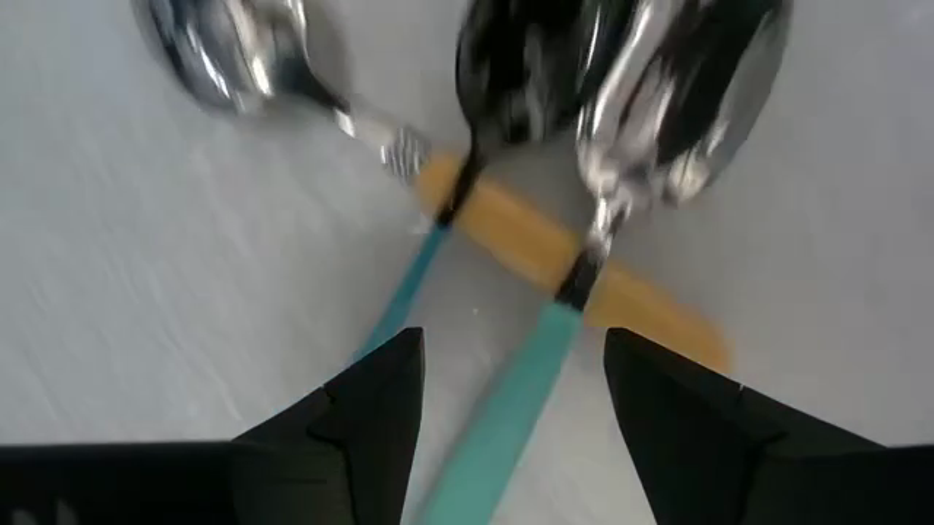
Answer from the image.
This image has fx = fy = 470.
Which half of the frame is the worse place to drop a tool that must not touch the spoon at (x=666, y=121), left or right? Right.
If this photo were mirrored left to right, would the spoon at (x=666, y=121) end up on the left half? Yes.
